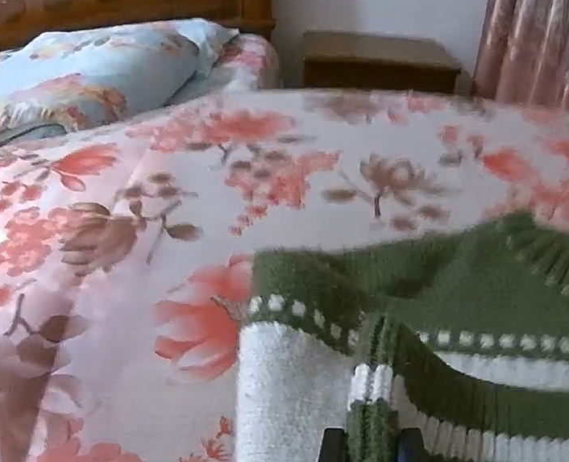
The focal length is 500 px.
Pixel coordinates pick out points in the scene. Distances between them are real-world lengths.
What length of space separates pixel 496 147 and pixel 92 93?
0.646m

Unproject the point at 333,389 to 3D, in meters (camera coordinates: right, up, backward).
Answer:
(0.014, -0.046, -0.139)

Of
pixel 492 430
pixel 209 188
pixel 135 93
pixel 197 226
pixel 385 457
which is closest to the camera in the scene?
pixel 385 457

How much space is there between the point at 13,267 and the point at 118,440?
13.8 cm

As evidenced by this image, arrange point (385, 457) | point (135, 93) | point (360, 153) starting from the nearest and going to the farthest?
point (385, 457), point (360, 153), point (135, 93)

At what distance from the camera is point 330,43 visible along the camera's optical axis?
5.080ft

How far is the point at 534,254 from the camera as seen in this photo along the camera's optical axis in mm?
233

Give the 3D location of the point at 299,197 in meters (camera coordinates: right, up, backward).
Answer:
(0.009, 0.020, -0.308)

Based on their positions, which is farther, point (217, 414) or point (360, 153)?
point (360, 153)

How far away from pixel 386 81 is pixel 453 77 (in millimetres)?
205

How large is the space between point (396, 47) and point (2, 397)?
1.570m

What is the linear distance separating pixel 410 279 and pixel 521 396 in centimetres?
9.2

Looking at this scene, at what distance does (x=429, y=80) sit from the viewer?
141.8cm

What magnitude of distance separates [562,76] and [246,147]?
95.1 cm

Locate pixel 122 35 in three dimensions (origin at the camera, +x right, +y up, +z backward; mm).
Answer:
(-369, 439, -1010)

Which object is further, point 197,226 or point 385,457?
point 197,226

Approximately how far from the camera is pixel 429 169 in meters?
0.340

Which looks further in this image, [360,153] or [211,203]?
[360,153]

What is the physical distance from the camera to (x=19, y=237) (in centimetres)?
27.7

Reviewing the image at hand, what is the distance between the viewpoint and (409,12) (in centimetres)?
160.2

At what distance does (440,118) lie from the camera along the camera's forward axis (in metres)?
0.422

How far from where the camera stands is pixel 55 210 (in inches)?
11.67

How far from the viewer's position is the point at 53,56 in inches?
39.09
